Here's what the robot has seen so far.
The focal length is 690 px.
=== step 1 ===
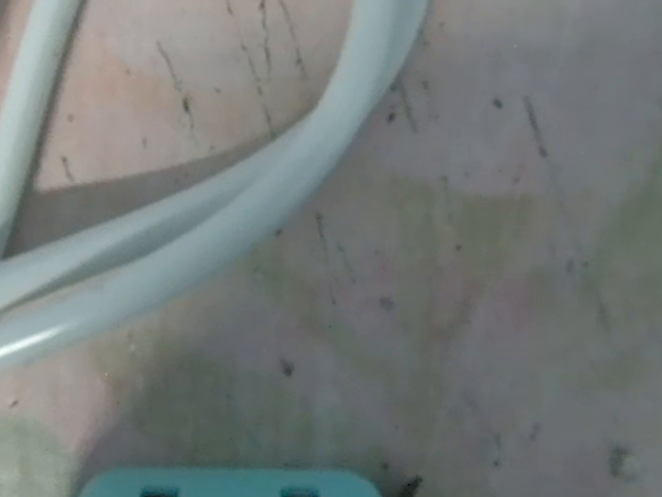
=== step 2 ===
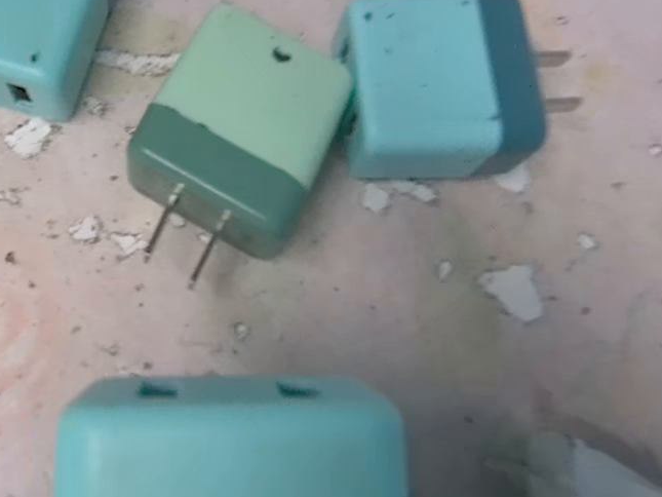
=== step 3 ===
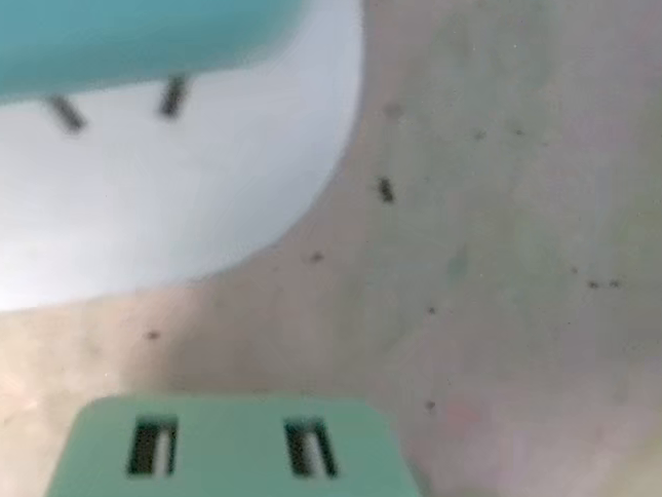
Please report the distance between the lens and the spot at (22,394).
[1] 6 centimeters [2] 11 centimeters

2

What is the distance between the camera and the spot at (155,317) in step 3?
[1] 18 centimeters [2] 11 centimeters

2

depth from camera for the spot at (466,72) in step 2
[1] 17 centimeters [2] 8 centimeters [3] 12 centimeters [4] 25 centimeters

1

